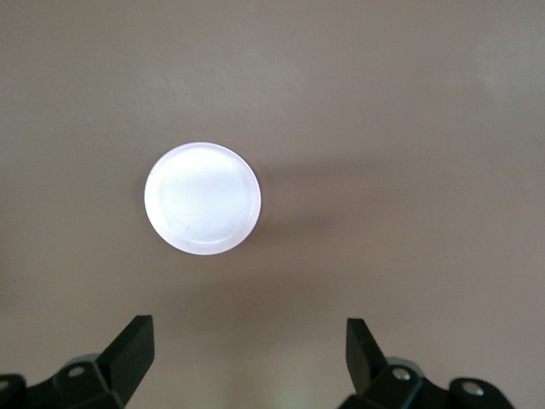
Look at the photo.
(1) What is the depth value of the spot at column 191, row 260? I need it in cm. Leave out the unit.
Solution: 57.2
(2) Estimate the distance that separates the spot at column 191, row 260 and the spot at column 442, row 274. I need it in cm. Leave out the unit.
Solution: 46.5
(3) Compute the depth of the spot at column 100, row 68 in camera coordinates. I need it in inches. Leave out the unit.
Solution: 19.4
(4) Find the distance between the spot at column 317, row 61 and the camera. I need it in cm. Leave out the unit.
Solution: 51.7
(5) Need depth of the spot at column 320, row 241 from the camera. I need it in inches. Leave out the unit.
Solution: 23.0
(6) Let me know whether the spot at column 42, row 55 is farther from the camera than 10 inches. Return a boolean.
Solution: True
